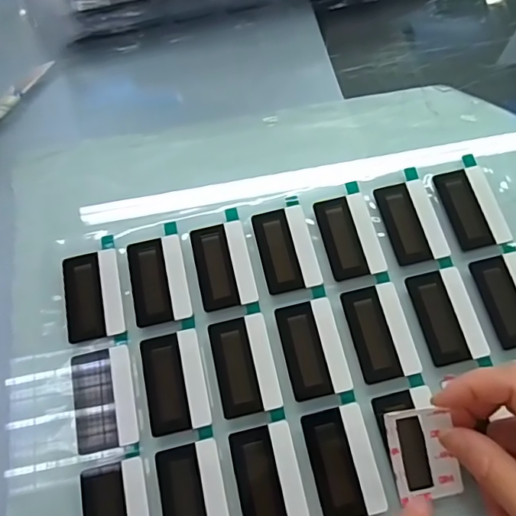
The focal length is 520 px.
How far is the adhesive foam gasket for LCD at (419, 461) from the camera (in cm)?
27.3
